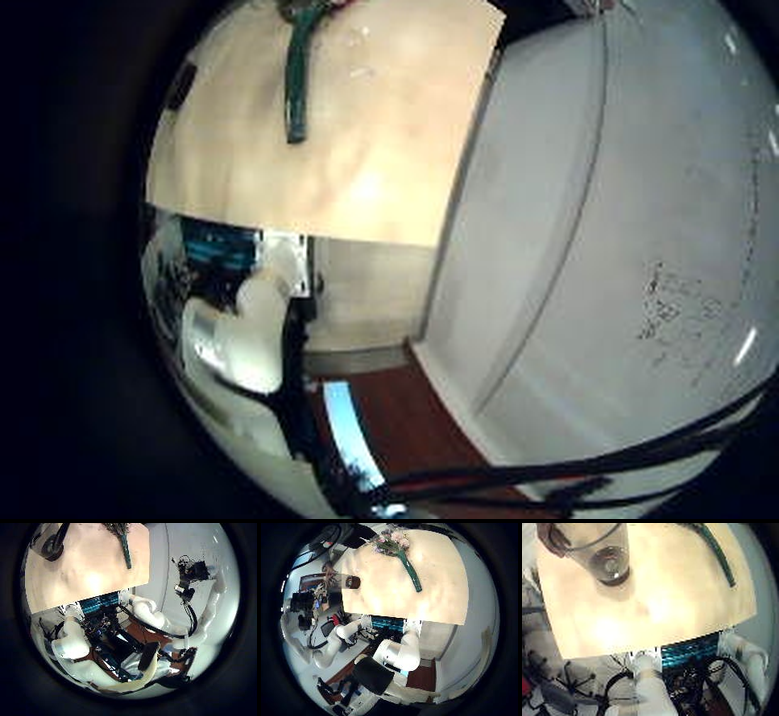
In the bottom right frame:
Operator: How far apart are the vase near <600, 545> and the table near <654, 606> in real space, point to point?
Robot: 28.5 cm
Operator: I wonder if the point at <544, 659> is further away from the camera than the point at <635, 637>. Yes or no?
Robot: yes
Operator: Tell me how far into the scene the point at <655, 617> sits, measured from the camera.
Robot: 38.1 cm
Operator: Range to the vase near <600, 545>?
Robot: 10.3 cm
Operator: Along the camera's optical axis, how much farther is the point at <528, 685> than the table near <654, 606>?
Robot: 6.3 cm
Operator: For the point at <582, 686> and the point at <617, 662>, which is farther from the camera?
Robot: the point at <582, 686>
